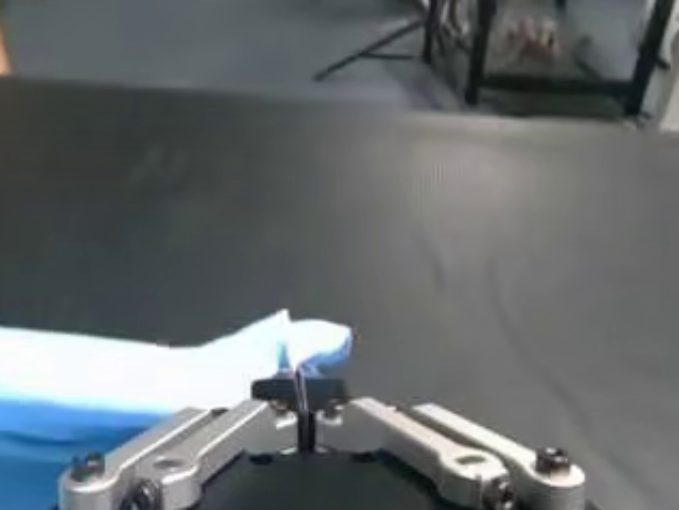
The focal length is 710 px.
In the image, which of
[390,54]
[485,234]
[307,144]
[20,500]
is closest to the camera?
[20,500]

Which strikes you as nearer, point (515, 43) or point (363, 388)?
point (363, 388)

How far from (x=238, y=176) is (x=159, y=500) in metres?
0.310

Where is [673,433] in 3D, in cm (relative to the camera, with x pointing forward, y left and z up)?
(30.9, -13.6, -7.3)

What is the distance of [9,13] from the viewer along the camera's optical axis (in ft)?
9.062

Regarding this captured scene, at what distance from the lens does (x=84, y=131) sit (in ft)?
1.556

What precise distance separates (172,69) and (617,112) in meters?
1.462

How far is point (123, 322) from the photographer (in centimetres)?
33.6

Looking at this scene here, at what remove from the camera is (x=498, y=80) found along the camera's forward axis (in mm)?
2281

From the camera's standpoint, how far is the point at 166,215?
0.404m

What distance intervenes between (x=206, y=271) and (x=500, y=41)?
95.38 inches

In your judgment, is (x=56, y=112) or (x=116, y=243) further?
(x=56, y=112)

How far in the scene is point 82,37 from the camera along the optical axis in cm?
260.2

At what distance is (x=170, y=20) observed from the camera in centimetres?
276.2

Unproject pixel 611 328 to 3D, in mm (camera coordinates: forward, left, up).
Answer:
(355, -129, -35)

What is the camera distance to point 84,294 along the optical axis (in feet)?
1.150

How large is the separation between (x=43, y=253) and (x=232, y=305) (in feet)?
0.373
